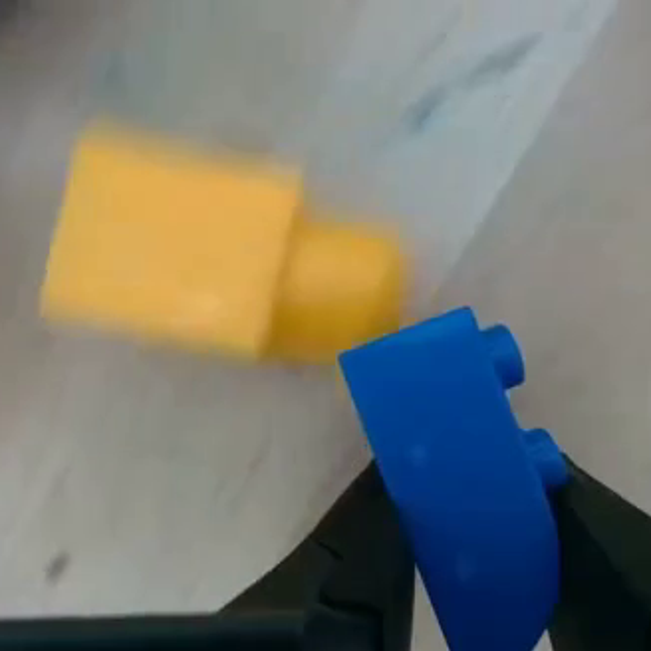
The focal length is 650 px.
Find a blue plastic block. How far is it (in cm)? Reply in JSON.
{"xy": [471, 467], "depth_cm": 8.5}
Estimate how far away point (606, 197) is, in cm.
13.8
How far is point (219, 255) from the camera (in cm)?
10.6
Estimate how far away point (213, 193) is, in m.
0.11
